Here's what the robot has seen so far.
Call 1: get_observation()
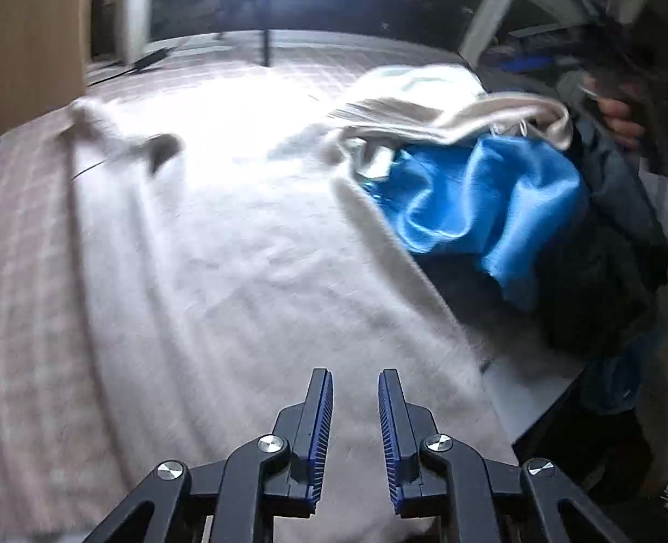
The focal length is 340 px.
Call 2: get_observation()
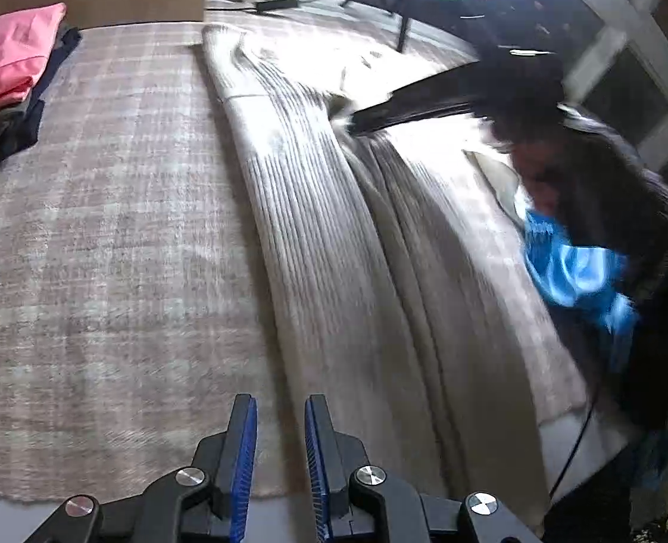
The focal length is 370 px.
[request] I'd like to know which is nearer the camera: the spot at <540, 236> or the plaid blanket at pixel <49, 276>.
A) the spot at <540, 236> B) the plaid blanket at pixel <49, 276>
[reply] B
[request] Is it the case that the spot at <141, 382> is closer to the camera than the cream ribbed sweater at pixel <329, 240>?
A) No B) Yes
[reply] B
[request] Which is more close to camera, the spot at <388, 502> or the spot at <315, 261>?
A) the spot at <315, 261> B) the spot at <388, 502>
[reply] B
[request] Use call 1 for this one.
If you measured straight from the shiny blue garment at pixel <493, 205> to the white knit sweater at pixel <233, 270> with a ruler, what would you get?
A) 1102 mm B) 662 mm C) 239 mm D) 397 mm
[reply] C
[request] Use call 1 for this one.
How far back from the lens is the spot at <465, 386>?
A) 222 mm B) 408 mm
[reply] A
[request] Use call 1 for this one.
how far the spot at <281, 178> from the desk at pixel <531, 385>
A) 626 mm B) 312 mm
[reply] B
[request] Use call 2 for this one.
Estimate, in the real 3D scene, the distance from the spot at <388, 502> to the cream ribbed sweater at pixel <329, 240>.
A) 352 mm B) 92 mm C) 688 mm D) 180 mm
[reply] D
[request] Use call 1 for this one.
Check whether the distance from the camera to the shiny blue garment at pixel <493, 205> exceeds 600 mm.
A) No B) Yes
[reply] A
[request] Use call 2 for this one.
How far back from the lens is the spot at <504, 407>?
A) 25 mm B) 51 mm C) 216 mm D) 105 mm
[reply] C
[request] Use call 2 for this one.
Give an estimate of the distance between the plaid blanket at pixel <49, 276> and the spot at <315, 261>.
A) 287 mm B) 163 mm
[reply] B
